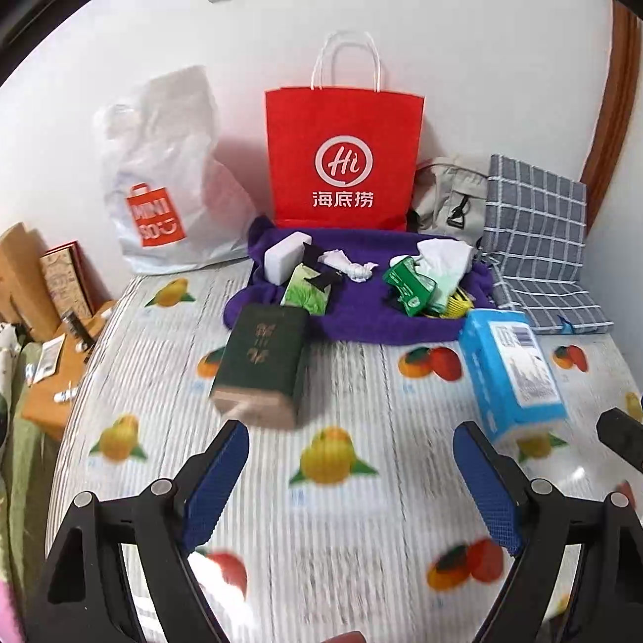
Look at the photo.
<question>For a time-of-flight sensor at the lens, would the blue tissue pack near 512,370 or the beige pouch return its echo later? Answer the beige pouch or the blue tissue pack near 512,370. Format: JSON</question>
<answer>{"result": "the beige pouch"}</answer>
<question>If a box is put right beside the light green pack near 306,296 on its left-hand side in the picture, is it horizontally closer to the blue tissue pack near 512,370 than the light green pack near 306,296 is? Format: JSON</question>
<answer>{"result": "no"}</answer>
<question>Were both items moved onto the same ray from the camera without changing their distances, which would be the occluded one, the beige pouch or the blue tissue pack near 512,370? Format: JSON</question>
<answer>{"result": "the beige pouch"}</answer>
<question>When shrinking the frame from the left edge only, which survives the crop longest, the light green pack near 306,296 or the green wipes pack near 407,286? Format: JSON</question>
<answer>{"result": "the green wipes pack"}</answer>
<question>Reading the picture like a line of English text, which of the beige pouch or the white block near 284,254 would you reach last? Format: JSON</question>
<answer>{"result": "the beige pouch"}</answer>
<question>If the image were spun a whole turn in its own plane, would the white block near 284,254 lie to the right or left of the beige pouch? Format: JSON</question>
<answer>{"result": "left"}</answer>
